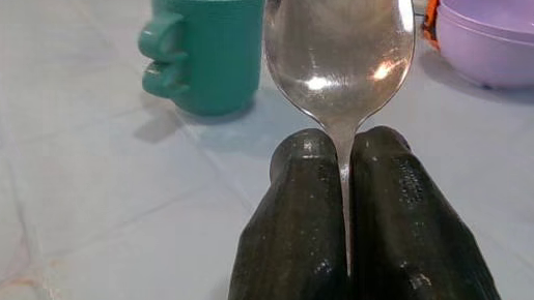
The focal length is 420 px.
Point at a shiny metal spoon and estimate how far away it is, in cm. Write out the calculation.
Pixel: (339, 16)
Opposite edges: (270, 70), (401, 83)
Size in pixels = sqrt((401 - 270)^2 + (83 - 70)^2) = 132 px
Real size: about 3.7 cm
Depth = focal length * real size / size in pixels = 420 * 3.7 / 132 = 11.8 cm
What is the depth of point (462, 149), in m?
0.321
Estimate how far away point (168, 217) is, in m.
0.224
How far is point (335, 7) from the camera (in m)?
0.114
